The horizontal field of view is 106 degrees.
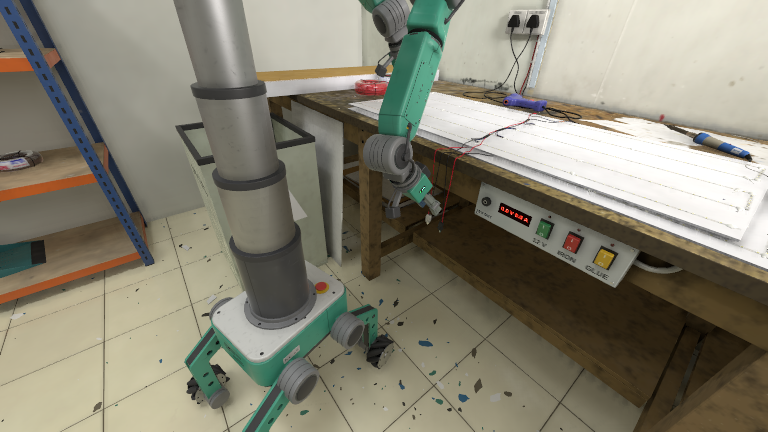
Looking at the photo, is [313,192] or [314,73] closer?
[313,192]

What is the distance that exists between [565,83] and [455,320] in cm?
111.2

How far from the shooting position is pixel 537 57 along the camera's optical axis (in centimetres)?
127.0

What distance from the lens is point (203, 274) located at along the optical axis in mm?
1458

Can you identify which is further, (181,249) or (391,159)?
(181,249)

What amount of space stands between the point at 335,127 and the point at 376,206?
14.48 inches

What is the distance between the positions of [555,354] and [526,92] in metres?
1.14

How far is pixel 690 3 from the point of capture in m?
0.90

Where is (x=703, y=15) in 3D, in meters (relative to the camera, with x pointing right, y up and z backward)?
(0.975, 0.612, -0.888)

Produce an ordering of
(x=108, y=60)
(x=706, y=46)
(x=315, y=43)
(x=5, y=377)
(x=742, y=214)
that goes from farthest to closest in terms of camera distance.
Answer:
(x=315, y=43)
(x=108, y=60)
(x=5, y=377)
(x=706, y=46)
(x=742, y=214)

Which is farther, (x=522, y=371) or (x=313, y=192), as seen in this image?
(x=313, y=192)

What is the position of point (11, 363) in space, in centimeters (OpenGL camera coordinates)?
(-136.1, -53.9, -106.3)

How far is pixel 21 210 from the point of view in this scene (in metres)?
1.46

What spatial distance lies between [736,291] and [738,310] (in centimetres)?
7.8

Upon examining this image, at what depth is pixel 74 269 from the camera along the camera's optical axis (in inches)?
52.30

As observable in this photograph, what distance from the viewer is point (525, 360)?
3.666ft

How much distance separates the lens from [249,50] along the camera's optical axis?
1.620ft

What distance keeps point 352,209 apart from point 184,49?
128.6 centimetres

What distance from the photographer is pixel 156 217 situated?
72.41 inches

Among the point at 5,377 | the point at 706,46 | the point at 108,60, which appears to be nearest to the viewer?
the point at 706,46

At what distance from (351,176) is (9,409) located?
1.68 m

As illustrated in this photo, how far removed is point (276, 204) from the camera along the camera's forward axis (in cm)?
61.5

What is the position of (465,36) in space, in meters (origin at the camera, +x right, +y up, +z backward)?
(0.423, 0.933, -1.512)
